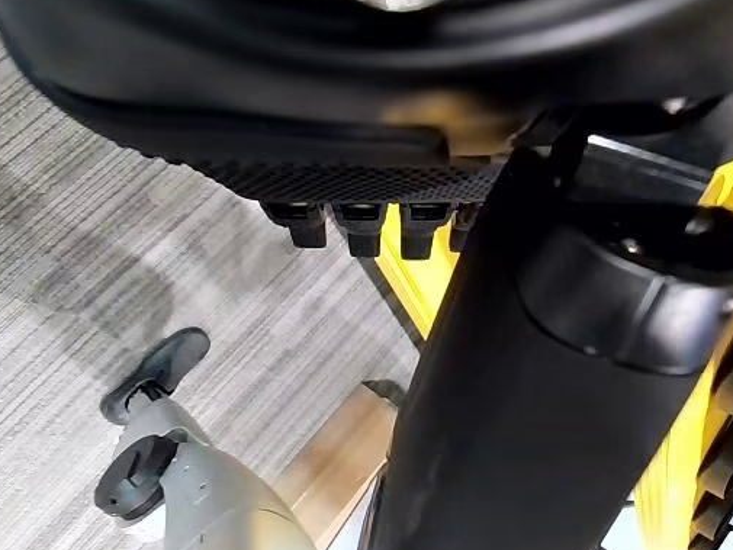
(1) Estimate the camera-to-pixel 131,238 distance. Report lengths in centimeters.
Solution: 61.6
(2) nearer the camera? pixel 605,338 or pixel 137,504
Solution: pixel 605,338
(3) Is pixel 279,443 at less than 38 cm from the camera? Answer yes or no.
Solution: no
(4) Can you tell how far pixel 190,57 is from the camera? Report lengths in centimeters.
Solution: 4.9
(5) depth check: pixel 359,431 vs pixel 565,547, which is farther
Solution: pixel 359,431
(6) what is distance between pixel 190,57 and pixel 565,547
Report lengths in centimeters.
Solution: 9.7
